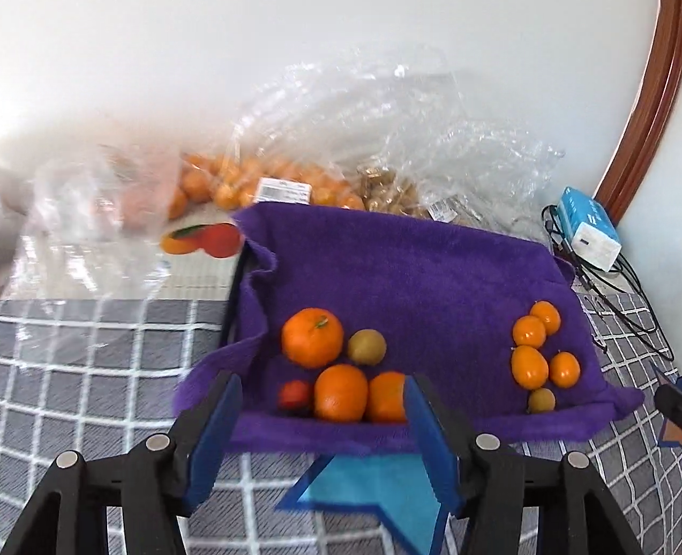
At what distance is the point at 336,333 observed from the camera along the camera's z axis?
21.6 cm

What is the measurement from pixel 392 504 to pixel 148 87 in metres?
0.481

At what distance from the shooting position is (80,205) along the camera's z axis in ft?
0.755

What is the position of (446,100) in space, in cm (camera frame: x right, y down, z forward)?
(13.4, -22.2, 35.6)

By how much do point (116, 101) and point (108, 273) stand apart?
0.248 metres

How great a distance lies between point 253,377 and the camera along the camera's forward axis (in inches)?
8.05

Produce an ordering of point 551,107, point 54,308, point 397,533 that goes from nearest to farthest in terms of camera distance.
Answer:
point 397,533
point 54,308
point 551,107

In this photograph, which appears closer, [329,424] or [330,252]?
[329,424]

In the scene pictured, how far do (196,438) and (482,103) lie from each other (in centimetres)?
48.2

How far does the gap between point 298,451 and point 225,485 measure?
5.2cm

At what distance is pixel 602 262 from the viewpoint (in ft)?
1.295

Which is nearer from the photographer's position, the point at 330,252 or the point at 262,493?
the point at 262,493

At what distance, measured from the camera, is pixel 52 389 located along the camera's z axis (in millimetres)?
167

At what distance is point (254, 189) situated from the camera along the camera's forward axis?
13.08 inches

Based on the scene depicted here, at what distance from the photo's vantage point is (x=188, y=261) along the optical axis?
28.5 cm

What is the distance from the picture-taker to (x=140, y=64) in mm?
278

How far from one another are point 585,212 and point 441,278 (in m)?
0.317

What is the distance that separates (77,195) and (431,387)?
0.326 m

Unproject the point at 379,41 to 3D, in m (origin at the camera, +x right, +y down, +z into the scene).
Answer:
(0.050, -0.280, 0.316)

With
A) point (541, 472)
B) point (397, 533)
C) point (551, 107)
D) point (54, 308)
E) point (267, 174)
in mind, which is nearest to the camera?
point (541, 472)

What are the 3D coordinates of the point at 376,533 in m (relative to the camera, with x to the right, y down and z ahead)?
(0.025, 0.156, 0.157)

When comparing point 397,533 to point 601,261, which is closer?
point 397,533

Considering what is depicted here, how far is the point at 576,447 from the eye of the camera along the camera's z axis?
0.206 meters
